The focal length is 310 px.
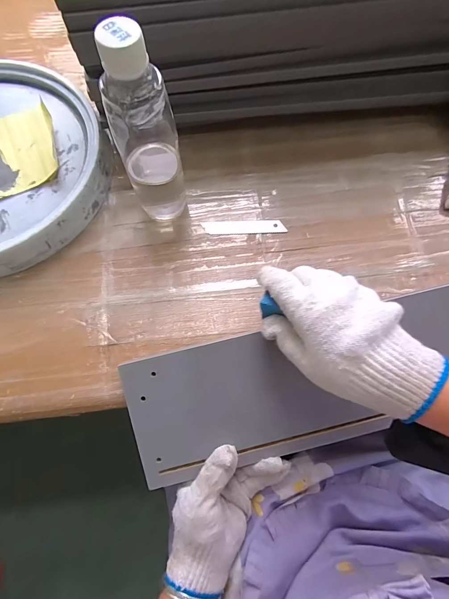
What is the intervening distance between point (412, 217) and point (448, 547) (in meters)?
0.358

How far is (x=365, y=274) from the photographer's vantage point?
375 millimetres

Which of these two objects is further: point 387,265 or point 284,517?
point 387,265

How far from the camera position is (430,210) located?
0.395m

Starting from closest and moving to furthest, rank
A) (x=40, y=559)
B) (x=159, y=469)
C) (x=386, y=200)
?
(x=159, y=469) → (x=386, y=200) → (x=40, y=559)

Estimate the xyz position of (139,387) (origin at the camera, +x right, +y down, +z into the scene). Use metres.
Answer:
(-0.083, 0.086, 0.307)

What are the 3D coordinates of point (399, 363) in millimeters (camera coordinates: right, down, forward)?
(117, 43, 210)

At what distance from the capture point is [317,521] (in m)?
0.335

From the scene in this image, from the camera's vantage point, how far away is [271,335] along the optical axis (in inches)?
10.39

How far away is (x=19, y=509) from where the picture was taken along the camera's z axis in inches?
35.67

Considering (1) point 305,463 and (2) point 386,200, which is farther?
(2) point 386,200

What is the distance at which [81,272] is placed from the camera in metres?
0.358

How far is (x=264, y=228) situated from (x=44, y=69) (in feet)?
1.182

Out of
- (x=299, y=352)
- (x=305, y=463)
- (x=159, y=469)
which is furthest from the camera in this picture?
(x=305, y=463)

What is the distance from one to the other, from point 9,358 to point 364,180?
473 millimetres

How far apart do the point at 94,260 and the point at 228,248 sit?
15.5 cm

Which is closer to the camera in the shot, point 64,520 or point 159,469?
point 159,469

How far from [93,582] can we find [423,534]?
1.169 metres

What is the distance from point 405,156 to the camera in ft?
1.434

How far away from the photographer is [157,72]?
0.807 feet

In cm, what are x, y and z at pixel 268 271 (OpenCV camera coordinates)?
(3.8, -2.4, 27.3)

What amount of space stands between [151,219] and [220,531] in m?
0.341

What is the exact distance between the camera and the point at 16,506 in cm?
89.8
